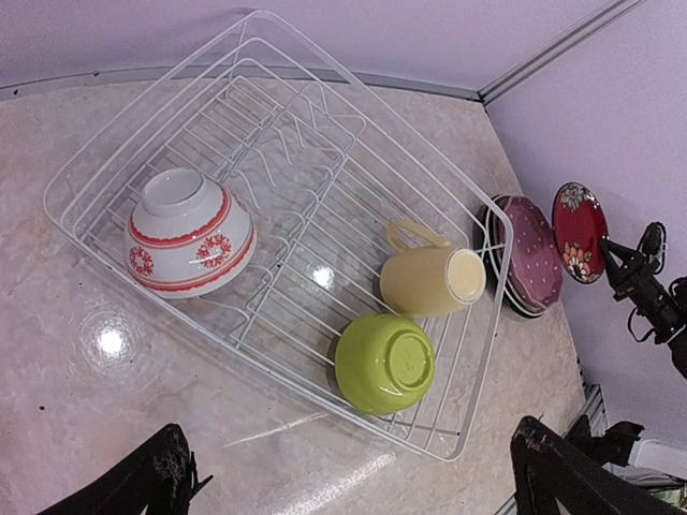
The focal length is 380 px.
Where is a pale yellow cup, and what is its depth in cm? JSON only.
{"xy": [435, 279], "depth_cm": 36.0}
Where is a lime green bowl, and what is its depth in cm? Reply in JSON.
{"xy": [384, 353], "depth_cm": 34.9}
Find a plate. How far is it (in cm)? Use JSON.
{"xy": [578, 219], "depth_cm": 52.6}
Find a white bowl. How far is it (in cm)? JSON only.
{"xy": [189, 235], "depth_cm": 24.3}
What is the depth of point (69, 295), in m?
0.277
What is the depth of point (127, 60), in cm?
35.8
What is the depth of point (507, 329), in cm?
57.3
